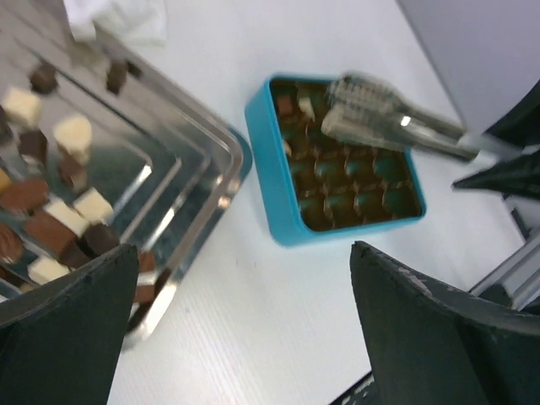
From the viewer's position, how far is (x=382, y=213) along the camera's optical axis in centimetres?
42.2

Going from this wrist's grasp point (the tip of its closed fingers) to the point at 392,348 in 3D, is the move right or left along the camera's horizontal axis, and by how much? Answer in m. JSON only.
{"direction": "right", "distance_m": 0.047}

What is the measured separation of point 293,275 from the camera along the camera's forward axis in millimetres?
400

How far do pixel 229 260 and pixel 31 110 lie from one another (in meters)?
0.23

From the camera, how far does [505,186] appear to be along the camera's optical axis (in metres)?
0.35

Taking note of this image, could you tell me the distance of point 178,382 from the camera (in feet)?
1.04

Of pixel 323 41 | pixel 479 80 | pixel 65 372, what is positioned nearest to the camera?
pixel 65 372

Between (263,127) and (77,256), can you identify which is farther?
(263,127)

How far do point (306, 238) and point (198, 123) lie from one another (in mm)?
171

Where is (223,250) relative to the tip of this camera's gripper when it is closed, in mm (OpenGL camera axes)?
(-37, -30, -223)

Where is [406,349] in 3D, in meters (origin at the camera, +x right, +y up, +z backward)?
(0.036, -0.039, -0.099)

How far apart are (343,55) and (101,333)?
52.9 centimetres

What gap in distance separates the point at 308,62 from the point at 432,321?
474 mm

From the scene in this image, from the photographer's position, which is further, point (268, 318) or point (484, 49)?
point (484, 49)

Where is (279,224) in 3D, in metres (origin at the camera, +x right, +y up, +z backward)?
(0.009, -0.024, -0.384)

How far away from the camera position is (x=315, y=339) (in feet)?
1.28

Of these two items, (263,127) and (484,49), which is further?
(484,49)

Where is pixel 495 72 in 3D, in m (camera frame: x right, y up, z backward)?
(0.388, 0.223, -0.649)

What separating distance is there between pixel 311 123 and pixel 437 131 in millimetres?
141

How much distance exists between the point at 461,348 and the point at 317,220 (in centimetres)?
30.9

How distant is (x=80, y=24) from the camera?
0.33 metres

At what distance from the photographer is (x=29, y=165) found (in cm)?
30.8

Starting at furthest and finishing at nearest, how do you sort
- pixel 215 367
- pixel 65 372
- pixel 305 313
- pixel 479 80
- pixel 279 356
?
pixel 479 80 → pixel 305 313 → pixel 279 356 → pixel 215 367 → pixel 65 372

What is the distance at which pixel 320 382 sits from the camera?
380 mm

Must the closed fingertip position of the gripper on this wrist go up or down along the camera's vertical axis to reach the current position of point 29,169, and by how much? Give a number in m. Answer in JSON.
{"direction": "up", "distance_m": 0.048}

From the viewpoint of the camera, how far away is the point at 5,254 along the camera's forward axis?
273mm

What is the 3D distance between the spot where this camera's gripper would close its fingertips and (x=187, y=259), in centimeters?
20.9
